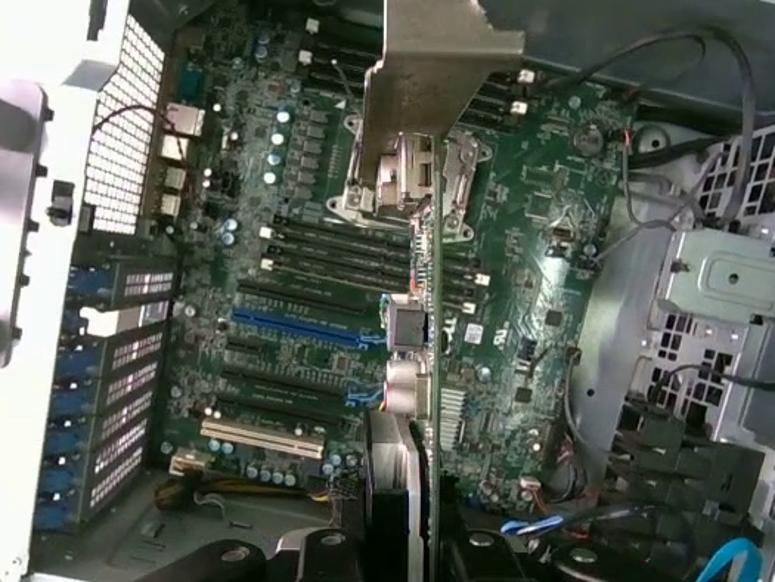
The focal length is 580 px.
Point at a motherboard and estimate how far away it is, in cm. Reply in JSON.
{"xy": [295, 285], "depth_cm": 40.3}
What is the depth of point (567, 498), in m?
0.423
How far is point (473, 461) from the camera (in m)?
0.421
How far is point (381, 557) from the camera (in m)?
0.124
